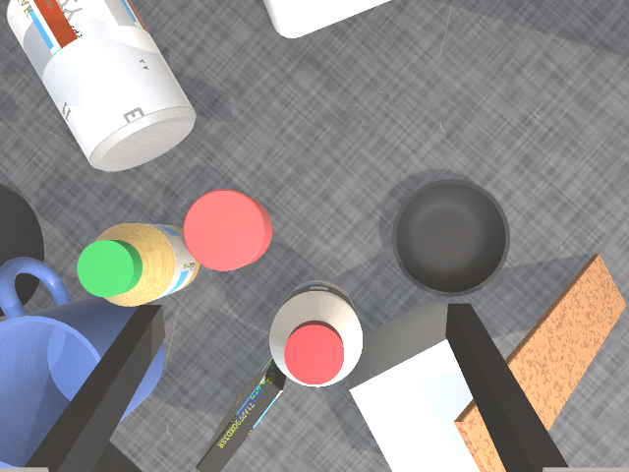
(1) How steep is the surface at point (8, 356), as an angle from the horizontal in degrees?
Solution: 90 degrees
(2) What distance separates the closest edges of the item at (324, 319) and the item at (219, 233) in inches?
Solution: 1.3 inches
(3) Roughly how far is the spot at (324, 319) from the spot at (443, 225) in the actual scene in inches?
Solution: 5.3 inches
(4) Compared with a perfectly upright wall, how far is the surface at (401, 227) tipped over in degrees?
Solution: 36 degrees
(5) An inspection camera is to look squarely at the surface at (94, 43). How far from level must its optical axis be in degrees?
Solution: 73 degrees
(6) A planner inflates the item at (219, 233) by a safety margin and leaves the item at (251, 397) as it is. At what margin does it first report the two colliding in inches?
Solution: 2.4 inches
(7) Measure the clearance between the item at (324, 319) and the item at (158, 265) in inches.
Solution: 2.6 inches
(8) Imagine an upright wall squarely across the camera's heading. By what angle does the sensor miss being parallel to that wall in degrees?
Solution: 88 degrees
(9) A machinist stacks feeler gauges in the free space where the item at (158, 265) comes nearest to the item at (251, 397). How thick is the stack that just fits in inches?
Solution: 3.0 inches
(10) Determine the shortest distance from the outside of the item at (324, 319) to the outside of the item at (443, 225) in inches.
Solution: 1.6 inches
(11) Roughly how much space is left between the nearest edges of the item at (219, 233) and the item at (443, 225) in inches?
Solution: 3.3 inches
